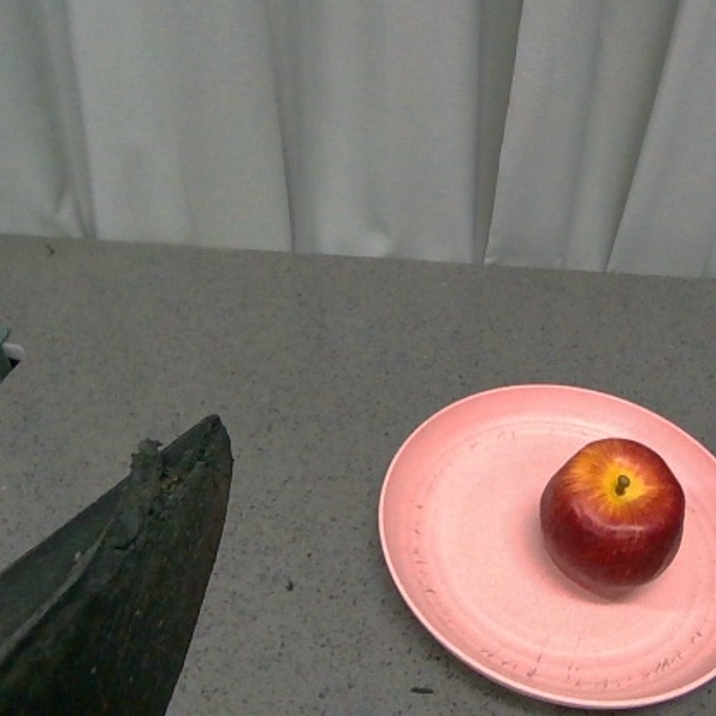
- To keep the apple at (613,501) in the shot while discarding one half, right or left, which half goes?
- left
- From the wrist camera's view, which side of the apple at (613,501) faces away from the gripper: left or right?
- right
